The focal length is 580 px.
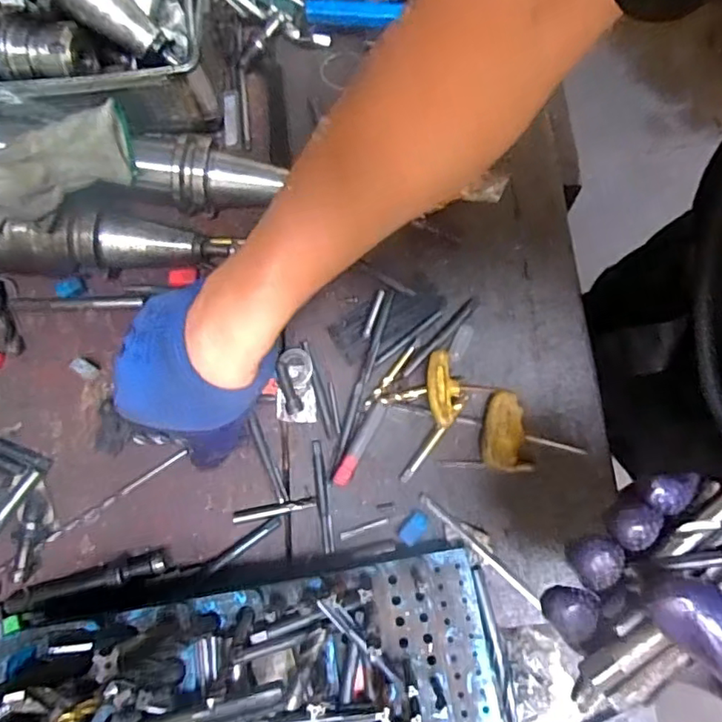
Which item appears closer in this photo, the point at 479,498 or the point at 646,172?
the point at 479,498

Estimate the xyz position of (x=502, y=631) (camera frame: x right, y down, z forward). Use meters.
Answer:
(0.098, 0.186, 0.398)

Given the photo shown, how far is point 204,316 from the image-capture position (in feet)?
1.078

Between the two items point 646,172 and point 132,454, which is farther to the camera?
point 646,172

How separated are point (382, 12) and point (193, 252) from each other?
268mm

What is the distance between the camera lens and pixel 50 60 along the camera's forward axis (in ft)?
1.444

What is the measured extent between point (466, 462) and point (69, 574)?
29.9 centimetres

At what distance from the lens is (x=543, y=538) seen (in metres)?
0.412

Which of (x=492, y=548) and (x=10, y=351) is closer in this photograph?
(x=492, y=548)

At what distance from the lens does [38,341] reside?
46.5 cm

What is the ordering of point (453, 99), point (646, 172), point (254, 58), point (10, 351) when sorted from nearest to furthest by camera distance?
1. point (453, 99)
2. point (10, 351)
3. point (254, 58)
4. point (646, 172)

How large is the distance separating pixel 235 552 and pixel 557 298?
0.313 metres

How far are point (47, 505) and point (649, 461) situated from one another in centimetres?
45.6

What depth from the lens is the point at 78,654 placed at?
0.352 m

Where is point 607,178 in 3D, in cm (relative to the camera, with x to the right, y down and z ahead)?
(60.0, -44.5, 140.8)

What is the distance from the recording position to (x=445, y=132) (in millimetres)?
300

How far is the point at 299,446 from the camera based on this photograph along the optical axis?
43.6 centimetres

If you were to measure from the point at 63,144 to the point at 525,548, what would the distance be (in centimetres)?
43.5

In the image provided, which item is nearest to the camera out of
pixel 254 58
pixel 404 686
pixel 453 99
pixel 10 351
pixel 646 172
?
pixel 453 99

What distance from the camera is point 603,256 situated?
4.871 feet

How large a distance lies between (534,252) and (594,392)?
0.123 metres

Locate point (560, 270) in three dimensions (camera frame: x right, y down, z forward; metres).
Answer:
(0.162, -0.073, 0.470)

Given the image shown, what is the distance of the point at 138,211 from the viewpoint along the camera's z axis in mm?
476
